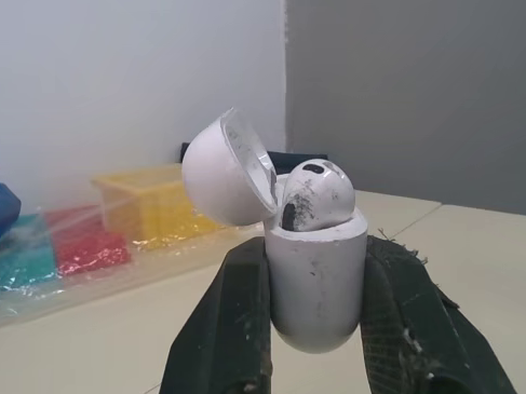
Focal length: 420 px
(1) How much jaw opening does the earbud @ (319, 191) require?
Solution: around 0.5 inches
